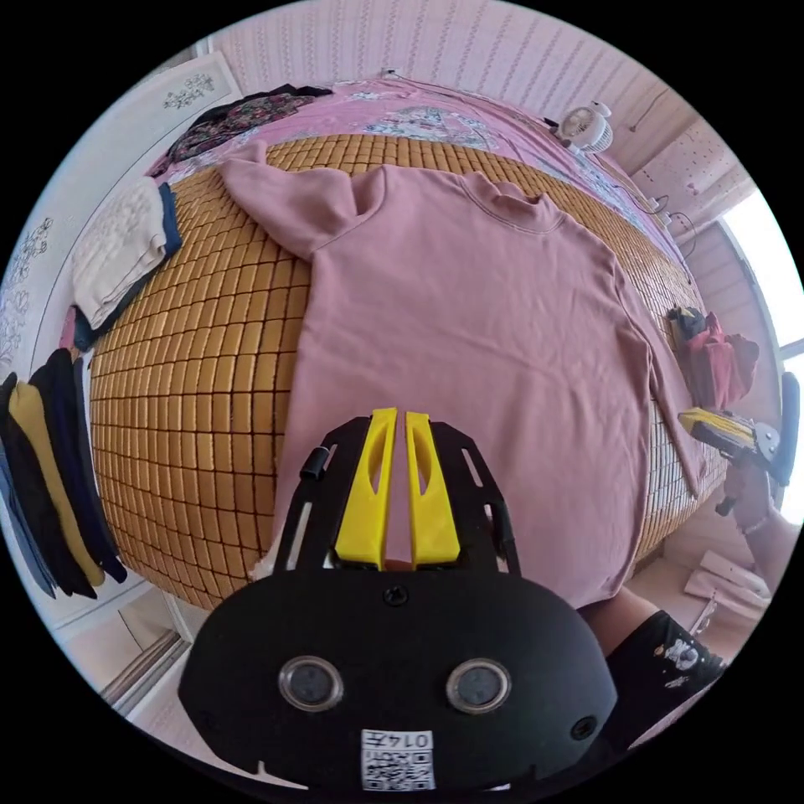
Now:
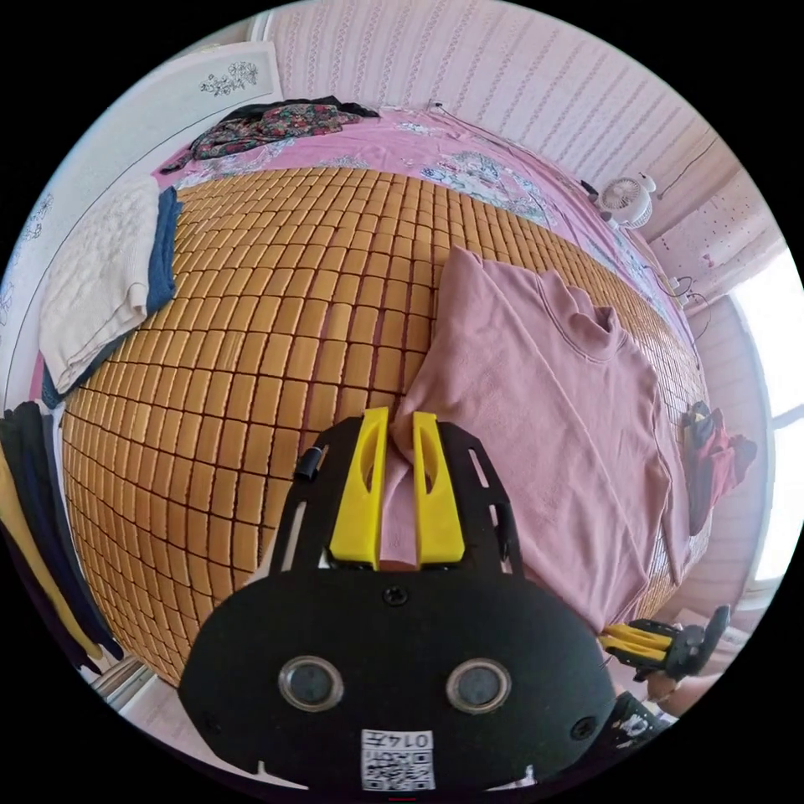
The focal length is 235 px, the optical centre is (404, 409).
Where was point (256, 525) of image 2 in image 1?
[234, 357]
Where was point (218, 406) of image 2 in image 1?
[214, 292]
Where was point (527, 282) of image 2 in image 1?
[447, 179]
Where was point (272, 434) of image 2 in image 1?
[249, 296]
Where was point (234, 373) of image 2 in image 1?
[226, 272]
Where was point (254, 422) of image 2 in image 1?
[238, 293]
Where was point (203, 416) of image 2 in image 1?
[204, 302]
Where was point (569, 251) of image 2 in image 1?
[508, 164]
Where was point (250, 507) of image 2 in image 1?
[231, 346]
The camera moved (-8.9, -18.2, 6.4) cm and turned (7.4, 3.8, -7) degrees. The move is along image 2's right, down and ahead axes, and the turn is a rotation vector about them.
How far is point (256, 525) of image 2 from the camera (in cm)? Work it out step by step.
Match in image 1: (234, 357)
Lens distortion: too large to triangulate
Depth by eye ≈ 19.4 cm
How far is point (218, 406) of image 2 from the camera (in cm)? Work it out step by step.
Match in image 1: (214, 292)
Lens distortion: too large to triangulate
Depth by eye ≈ 21.2 cm
